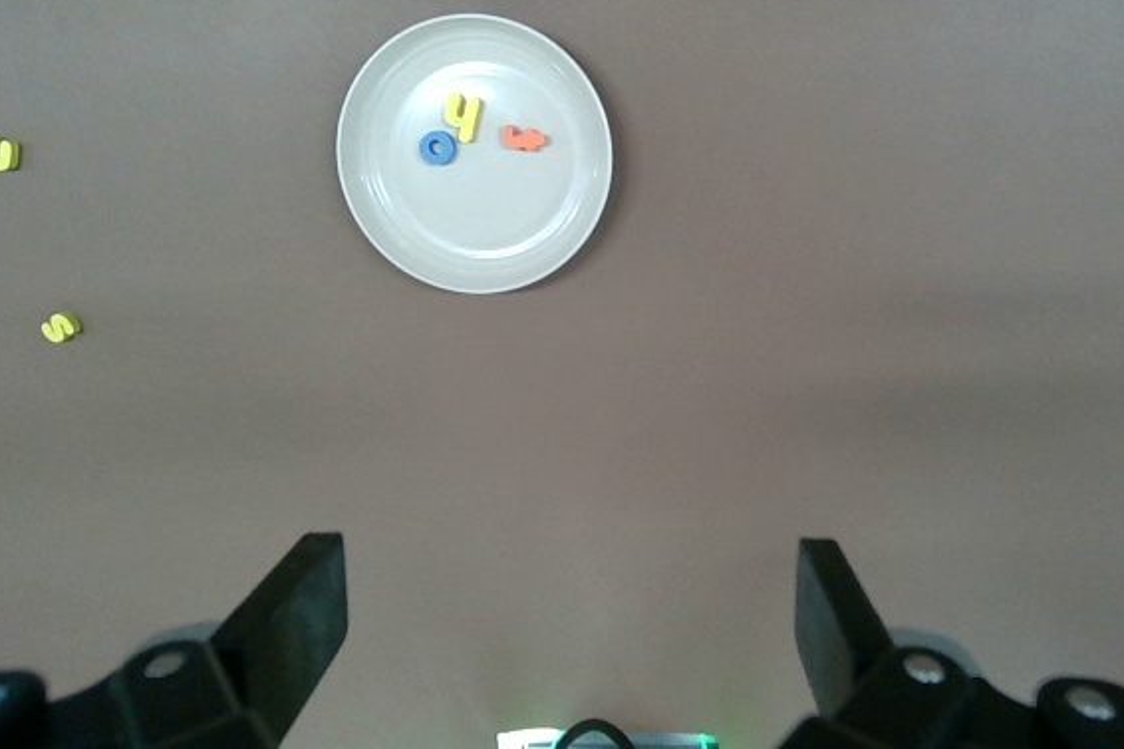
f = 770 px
width of the beige plate?
a) 20.1 cm b) 10.2 cm
=> a
For this image, determine the depth of the beige plate.
a) 58.2 cm b) 116.5 cm
=> a
